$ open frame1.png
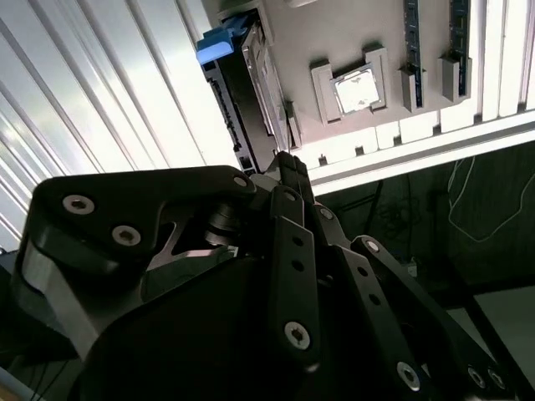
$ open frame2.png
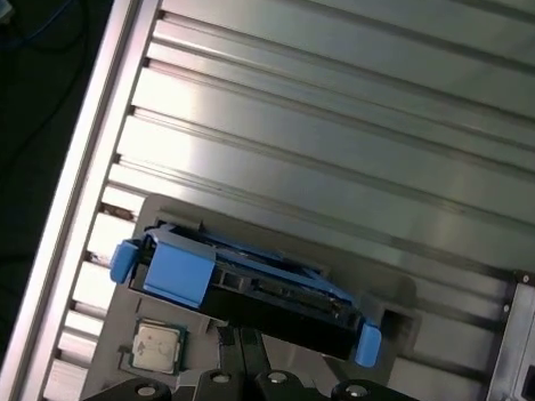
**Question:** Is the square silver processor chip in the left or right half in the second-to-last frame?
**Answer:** right

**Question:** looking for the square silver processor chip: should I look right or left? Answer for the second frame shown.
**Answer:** left

